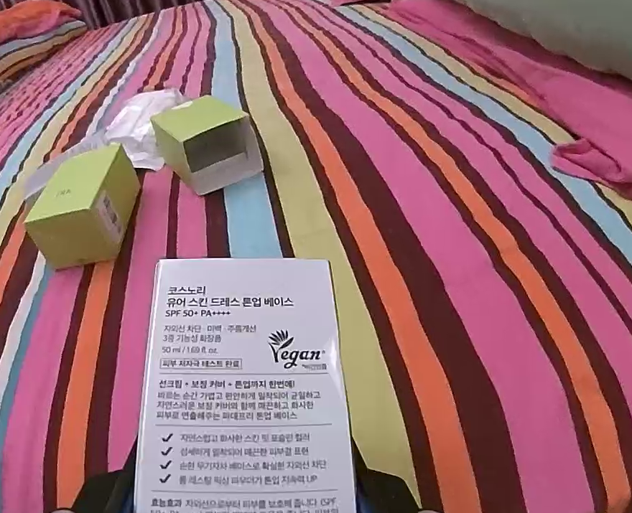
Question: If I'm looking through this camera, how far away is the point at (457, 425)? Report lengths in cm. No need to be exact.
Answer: 18 centimetres

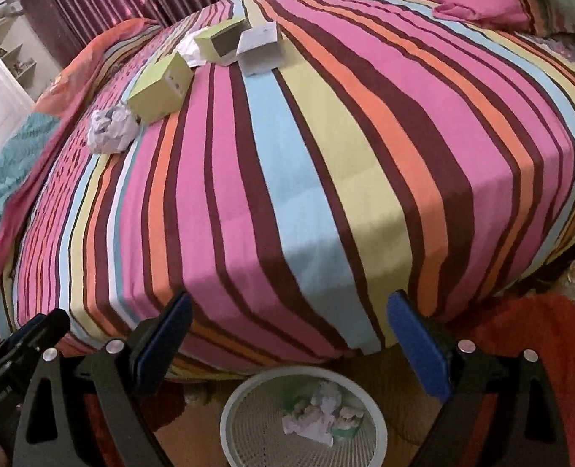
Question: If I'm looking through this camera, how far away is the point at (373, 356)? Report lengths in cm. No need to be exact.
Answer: 50 centimetres

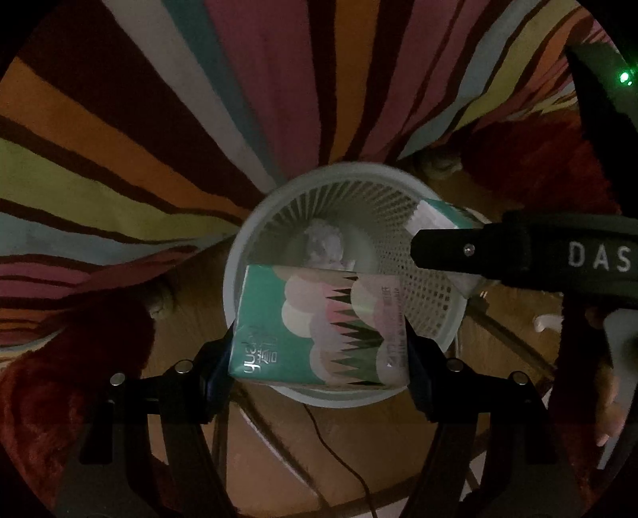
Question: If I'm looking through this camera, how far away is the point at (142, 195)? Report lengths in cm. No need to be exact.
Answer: 9 centimetres

